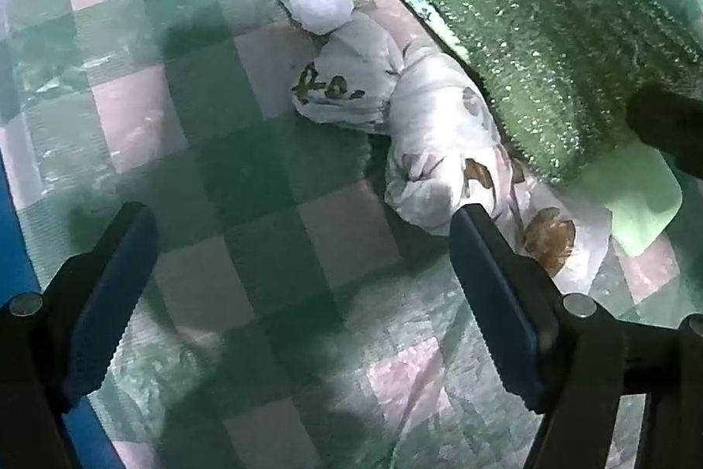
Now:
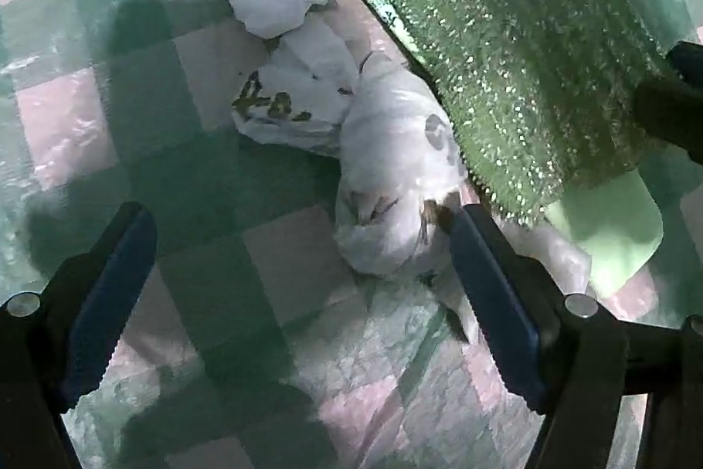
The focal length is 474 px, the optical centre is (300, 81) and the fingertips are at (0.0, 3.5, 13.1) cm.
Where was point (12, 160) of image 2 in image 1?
[89, 147]
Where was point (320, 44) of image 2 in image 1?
[367, 34]
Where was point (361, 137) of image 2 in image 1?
[408, 109]
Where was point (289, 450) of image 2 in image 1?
[339, 412]
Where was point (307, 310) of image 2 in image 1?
[357, 275]
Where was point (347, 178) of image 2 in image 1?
[397, 144]
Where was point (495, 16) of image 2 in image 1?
[521, 5]
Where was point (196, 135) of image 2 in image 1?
[257, 121]
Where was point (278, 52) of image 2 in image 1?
[330, 45]
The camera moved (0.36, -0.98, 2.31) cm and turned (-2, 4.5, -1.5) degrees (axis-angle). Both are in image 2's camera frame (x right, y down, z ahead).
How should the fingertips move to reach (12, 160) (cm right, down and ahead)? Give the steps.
Same point in image 1: (89, 147)
Lens distortion: too large to triangulate
Estimated depth: about 14.0 cm
Right of the camera: about -9.9 cm
Down from the camera: about 2.7 cm
Offset = (right, down, depth) - fingertips = (-9.9, 2.7, 14.0) - (0.0, 3.5, 13.1) = (-9.9, -0.8, 0.9) cm
Is that point where the fingertips would close? no
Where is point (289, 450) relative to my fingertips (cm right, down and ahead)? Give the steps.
Same point in image 1: (339, 412)
Lens distortion: too large to triangulate
Estimated depth: about 13.1 cm
Right of the camera: about -0.4 cm
Down from the camera: about 13.1 cm
Offset = (right, down, depth) - fingertips = (-0.4, 13.1, 13.1) - (0.0, 3.5, 13.1) = (-0.4, 9.6, 0.0) cm
Is that point where the fingertips would close? no
